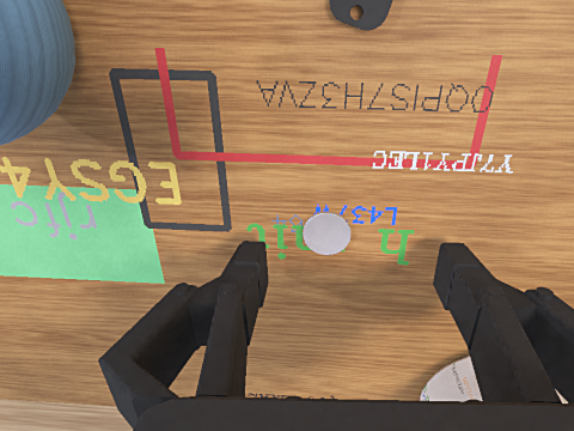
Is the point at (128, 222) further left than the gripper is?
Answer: yes
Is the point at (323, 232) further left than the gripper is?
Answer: yes
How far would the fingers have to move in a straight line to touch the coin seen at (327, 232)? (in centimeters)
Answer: approximately 1.6 cm
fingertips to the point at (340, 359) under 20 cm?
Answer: yes
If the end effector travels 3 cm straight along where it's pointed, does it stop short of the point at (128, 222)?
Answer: no
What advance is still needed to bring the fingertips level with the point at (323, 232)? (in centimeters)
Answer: approximately 0.9 cm
